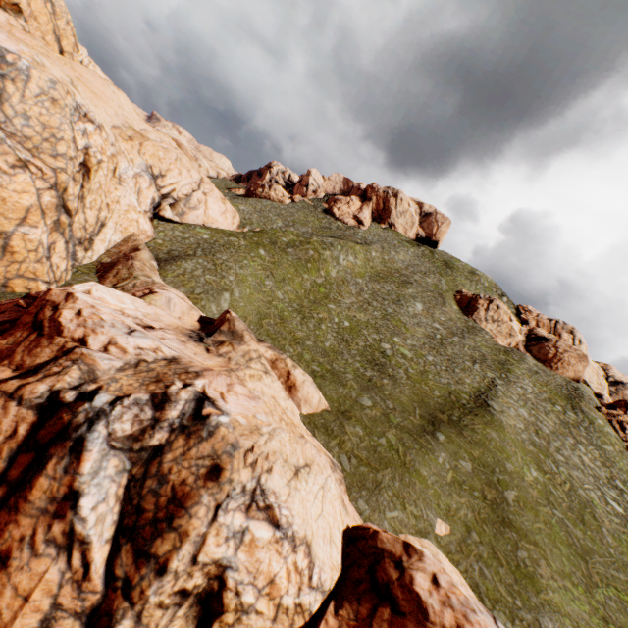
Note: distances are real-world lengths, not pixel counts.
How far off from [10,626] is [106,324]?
9.53m

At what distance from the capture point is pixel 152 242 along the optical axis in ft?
112

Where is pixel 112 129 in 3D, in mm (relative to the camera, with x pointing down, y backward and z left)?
(-19421, -32969, 21172)

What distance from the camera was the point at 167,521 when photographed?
934 cm

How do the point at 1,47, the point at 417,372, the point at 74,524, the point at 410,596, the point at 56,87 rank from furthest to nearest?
the point at 417,372
the point at 56,87
the point at 1,47
the point at 410,596
the point at 74,524

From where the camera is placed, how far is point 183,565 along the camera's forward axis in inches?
349

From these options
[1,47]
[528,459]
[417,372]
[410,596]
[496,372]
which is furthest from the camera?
[496,372]

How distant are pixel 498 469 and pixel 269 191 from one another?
72.5 meters

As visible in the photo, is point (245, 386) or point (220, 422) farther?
point (245, 386)

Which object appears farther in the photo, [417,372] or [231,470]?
[417,372]

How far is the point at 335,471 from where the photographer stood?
18.5 metres

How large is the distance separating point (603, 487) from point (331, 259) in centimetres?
4116

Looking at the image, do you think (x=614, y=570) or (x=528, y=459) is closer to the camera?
(x=614, y=570)

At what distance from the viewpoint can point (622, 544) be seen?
77.8 ft

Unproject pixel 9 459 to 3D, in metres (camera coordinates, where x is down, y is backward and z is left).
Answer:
(4.52, -9.74, 9.45)

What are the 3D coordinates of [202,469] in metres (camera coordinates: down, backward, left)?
(5.08, -10.26, 3.64)

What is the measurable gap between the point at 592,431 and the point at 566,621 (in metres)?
30.4

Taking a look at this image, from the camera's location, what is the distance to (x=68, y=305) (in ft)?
45.6

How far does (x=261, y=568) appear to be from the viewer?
9.71 metres

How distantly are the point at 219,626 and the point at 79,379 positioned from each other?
916 cm

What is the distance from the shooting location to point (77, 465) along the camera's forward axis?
30.5 ft

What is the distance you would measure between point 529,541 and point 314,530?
17.3 metres

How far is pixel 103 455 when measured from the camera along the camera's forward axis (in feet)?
32.1
